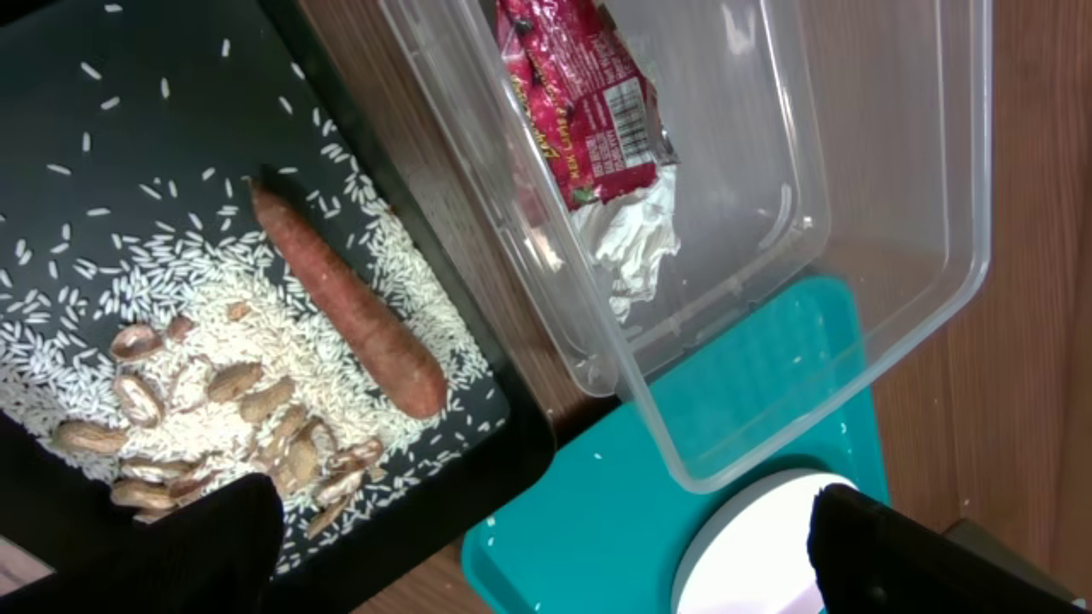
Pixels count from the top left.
[request] In the image, to move the carrot to the teal tray @ (x=574, y=553), is the direction down or up?
[reply] Down
[request] What horizontal direction, left or right, takes the carrot to the black tray @ (x=62, y=521) in this picture?
[reply] Left
[request] Would a robot that picked up the carrot and carried it to the teal tray @ (x=574, y=553) need to move it farther from the camera or closer to the camera?
[reply] Farther
[request] To be at the teal tray @ (x=574, y=553), must the black tray @ (x=62, y=521) go farther from the camera or closer to it?
[reply] Farther
[request] which way does the teal tray @ (x=574, y=553) need to move to get to the carrot? left or right?
[reply] Left
[request] Is the carrot too wide relative to a 0.93 cm gripper opening? Yes or no?
[reply] Yes
[request] Toward the carrot, does the black tray @ (x=62, y=521) need to move up or down in the image?
[reply] Up
